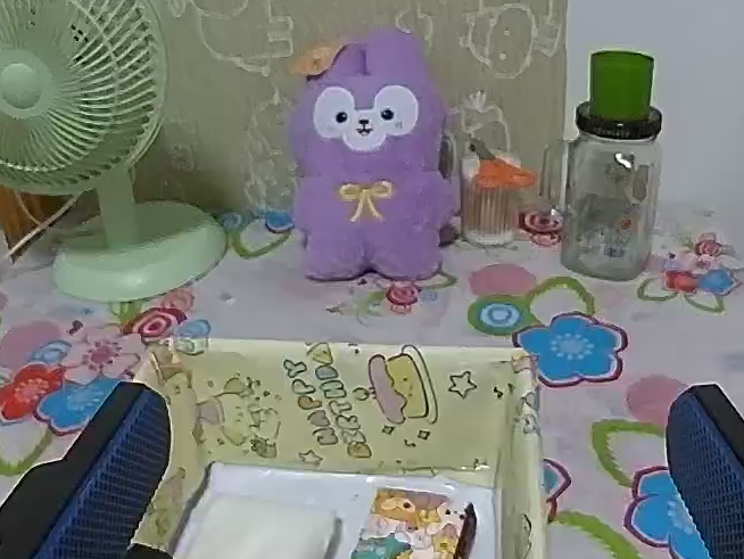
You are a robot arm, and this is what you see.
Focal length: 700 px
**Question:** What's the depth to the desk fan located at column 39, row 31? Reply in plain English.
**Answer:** About 17.2 inches.

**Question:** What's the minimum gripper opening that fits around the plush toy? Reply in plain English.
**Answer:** Close to 5.0 inches.

